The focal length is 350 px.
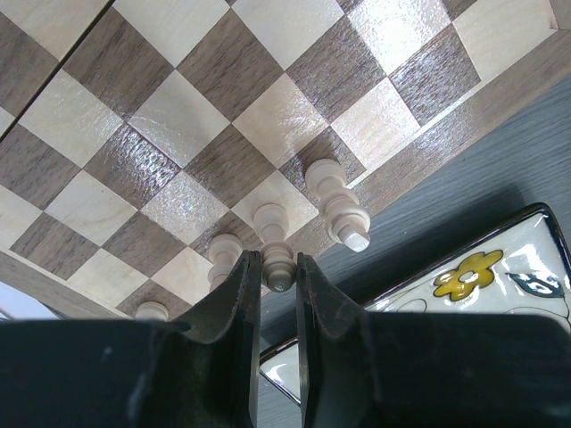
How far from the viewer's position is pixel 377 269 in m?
0.23

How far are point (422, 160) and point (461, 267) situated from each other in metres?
0.09

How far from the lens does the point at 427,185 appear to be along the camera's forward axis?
0.20 m

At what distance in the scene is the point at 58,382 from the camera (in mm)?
30

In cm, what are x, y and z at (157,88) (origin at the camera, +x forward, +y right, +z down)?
(13.7, -5.1, -5.0)

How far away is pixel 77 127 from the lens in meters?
0.14

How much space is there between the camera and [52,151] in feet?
0.48

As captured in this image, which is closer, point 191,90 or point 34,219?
point 191,90

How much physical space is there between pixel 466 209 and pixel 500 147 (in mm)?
41

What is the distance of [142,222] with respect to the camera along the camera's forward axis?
168 mm

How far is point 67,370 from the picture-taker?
1.21 inches

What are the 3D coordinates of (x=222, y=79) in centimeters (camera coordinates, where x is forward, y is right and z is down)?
(13.8, -2.5, -5.4)

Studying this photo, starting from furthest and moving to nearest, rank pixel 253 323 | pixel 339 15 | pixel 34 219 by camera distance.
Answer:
pixel 34 219 > pixel 339 15 > pixel 253 323

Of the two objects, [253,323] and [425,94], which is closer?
[253,323]

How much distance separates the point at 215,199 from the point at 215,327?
0.10 meters

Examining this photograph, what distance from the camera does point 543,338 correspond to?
33mm

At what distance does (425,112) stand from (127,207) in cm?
14.2

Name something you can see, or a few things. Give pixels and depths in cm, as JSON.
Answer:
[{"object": "board", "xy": [187, 116], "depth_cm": 14.4}]
